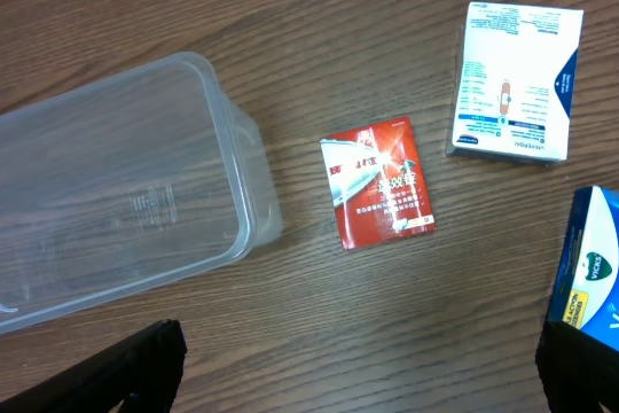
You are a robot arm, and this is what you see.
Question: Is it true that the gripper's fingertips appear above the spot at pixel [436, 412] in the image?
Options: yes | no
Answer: yes

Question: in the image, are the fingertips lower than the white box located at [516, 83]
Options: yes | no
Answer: yes

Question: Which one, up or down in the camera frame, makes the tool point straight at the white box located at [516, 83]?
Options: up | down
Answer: up

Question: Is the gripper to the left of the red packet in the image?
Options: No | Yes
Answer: Yes

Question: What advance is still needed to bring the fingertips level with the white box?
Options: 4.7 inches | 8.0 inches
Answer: 8.0 inches

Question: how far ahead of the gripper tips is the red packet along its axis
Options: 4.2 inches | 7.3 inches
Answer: 7.3 inches

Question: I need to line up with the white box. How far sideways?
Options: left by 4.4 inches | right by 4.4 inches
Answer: right by 4.4 inches

